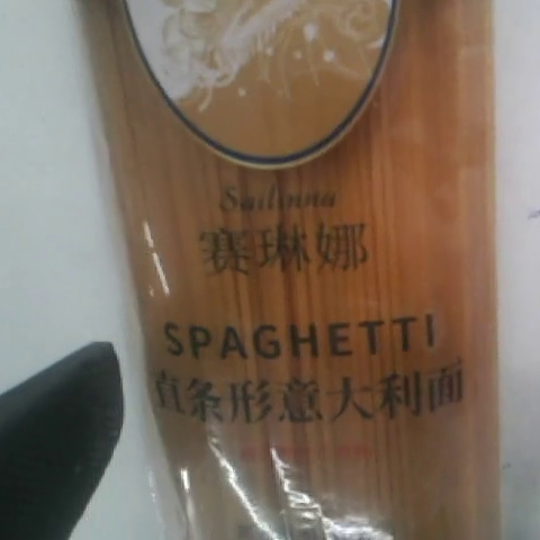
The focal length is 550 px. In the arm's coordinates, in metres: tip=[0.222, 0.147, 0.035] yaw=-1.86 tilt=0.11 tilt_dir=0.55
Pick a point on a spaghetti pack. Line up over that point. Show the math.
Spaghetti pack: pixel (320, 280)
Spot straight below the gripper: (348, 393)
Error right in the image ≈ -0.007 m
Error up in the image ≈ 0.026 m
Image right, in the arm's axes = (cos(yaw), sin(yaw)) = (cos(-1.86), sin(-1.86)) = (-0.285, -0.958)
Image up, in the arm's axes = (-sin(yaw), cos(yaw)) = (0.958, -0.285)
Move = error right · image right + error up · image up = -0.007 · (-0.285, -0.958) + 0.026 · (0.958, -0.285) = (0.027, -0.001) m
New position = tip + move = (0.222, 0.147) + (0.027, -0.001) = (0.249, 0.146) m
Length of the move = √(0.027² + (-0.001)²) = 0.027 m
Lined up before the move (within 0.02 m)? 0.027 ≥ 0.02, so no
